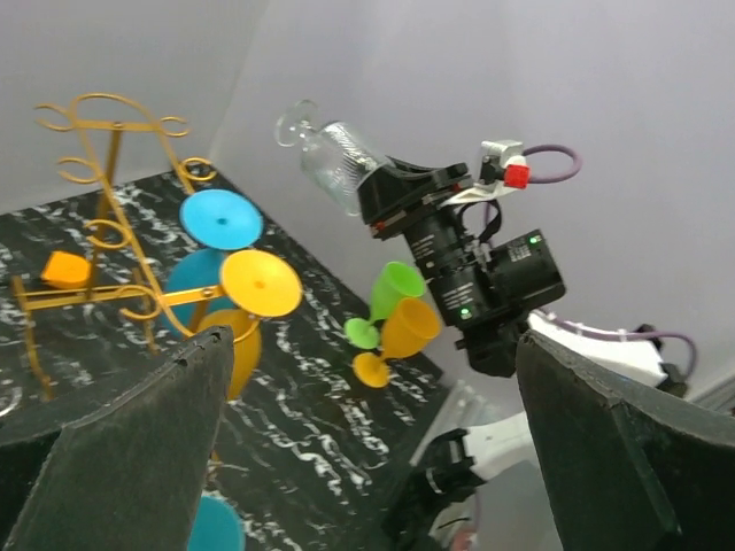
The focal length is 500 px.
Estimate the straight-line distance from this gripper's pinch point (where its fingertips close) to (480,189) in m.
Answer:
0.310

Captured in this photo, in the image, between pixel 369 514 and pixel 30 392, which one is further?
pixel 369 514

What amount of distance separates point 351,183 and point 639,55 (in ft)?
1.517

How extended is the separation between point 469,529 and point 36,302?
0.735 m

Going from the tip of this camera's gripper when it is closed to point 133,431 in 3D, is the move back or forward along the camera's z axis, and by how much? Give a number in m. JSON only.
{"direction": "back", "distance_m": 0.058}

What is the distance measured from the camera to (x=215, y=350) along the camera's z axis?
135 mm

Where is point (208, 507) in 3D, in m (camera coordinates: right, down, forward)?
(-0.153, 0.224, 0.478)

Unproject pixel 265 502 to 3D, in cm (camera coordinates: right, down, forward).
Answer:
(-13.6, 30.6, 66.8)

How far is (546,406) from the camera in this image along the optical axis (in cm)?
12.2

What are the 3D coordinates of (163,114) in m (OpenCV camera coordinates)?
(-0.371, -0.295, 0.914)

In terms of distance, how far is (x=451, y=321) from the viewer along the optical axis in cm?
47.0

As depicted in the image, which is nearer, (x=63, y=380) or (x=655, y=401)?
(x=655, y=401)

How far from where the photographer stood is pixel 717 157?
663mm

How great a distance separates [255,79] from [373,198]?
625 millimetres

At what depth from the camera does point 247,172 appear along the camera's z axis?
1.091 meters

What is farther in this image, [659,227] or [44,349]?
[659,227]

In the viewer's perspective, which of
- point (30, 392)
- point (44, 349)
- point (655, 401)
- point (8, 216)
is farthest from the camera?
point (8, 216)

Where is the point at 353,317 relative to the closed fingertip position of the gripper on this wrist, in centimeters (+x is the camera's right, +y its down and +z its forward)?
(-2.9, 6.6, 86.4)

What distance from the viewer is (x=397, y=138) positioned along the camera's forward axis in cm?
88.0

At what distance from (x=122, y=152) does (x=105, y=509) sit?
941 millimetres

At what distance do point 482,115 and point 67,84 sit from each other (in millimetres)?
619

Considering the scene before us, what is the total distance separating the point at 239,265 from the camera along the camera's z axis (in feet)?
1.481

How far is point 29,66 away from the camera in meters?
0.650

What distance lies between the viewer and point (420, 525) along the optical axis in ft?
2.419

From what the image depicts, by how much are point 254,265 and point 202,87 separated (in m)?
0.632

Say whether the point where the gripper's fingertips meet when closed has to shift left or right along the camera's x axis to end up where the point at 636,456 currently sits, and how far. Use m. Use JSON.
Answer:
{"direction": "right", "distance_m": 0.042}

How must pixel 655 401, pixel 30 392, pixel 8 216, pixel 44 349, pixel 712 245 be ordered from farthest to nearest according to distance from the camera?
pixel 8 216, pixel 712 245, pixel 44 349, pixel 30 392, pixel 655 401
